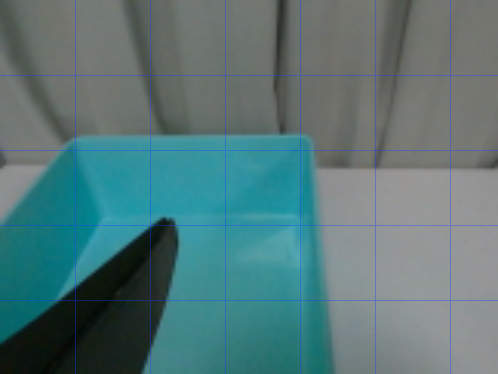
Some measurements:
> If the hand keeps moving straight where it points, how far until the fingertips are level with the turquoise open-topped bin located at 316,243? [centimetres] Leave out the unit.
12.8
